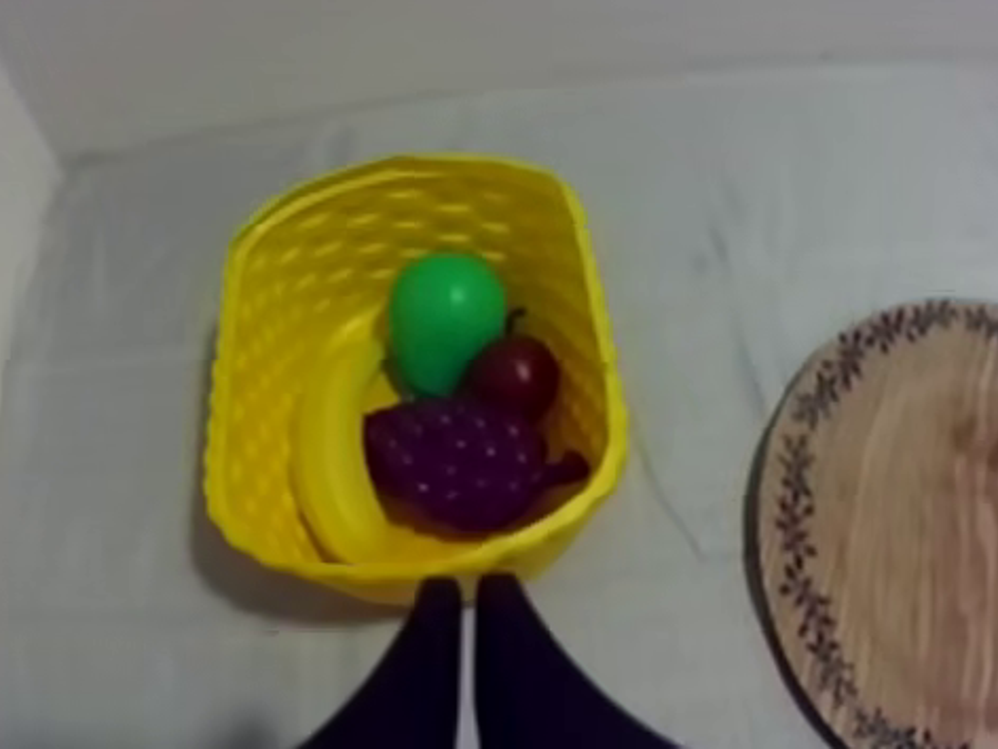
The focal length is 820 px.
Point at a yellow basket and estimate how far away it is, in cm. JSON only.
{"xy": [261, 335], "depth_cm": 42.0}
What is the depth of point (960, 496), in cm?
39.3
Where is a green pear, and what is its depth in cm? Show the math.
Pixel: (442, 318)
Edge pixels: (387, 324), (504, 324)
Span in pixels = 504 - 387 = 117 px
Real span ≈ 6.5 cm
Distance = focal length · real span / span in pixels = 820 · 6.5 / 117 = 45.6 cm
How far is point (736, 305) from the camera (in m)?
0.49
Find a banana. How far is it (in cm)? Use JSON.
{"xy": [333, 470], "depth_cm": 42.6}
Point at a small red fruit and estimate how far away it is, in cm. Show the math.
Pixel: (521, 373)
Edge pixels: (481, 355), (557, 392)
Span in pixels = √((557 - 481)² + (392 - 355)²) = 85 px
Real span ≈ 4.5 cm
Distance = focal length · real span / span in pixels = 820 · 4.5 / 85 = 43.4 cm
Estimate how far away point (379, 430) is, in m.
0.42
